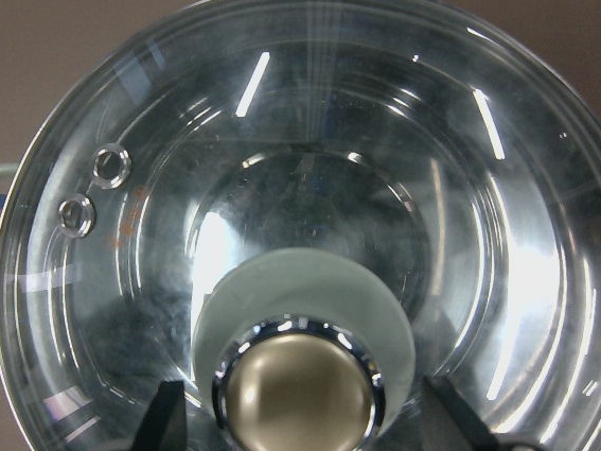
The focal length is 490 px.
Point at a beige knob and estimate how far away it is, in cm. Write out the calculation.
Position in the image: (298, 397)
Edge pixels: (225, 401), (372, 401)
Size in pixels = 372 − 225 = 147 px
Physical size ≈ 3.7 cm
Depth = focal length × physical size / size in pixels = 490 × 3.7 / 147 = 12.3 cm
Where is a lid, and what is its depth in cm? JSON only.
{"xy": [361, 122], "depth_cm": 23.9}
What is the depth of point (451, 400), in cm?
12.6
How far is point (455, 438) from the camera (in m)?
0.12
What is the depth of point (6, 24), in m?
0.31
